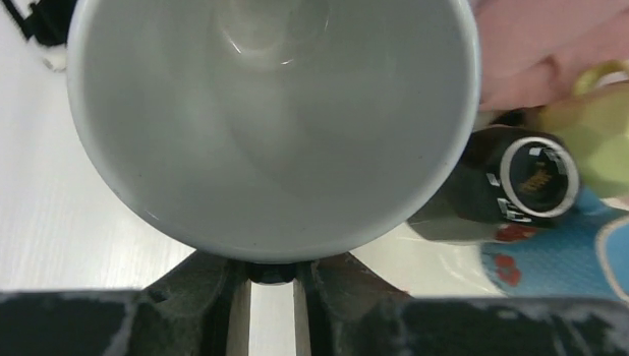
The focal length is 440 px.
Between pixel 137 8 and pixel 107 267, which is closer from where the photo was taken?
pixel 137 8

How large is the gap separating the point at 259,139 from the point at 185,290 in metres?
0.051

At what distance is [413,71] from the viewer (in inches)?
3.57

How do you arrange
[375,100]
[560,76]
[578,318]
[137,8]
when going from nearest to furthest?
[578,318] < [137,8] < [375,100] < [560,76]

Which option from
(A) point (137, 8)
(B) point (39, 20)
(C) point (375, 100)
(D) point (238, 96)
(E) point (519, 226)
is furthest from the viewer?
(B) point (39, 20)

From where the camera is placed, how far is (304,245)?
8.7 cm

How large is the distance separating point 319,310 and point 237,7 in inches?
3.98

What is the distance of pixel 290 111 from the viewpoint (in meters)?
0.125

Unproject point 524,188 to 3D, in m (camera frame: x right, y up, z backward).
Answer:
(0.120, -0.006, -0.262)

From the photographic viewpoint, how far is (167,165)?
0.088 metres

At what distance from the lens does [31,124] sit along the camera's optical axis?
1.043 feet

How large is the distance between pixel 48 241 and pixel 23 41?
6.28 inches

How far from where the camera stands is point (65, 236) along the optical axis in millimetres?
314

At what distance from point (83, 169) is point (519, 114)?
1.122ft

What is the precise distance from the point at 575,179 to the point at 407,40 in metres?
0.224

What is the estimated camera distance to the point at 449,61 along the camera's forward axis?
0.078 meters

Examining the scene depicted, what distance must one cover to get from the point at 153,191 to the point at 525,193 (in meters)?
0.235

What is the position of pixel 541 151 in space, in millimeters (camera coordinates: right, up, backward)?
(131, 16, -266)

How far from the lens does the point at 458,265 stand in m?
0.366

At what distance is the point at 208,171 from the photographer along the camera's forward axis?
0.322 feet

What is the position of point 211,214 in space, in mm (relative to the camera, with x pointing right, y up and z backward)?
(-21, -7, -87)

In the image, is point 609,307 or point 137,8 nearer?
point 609,307
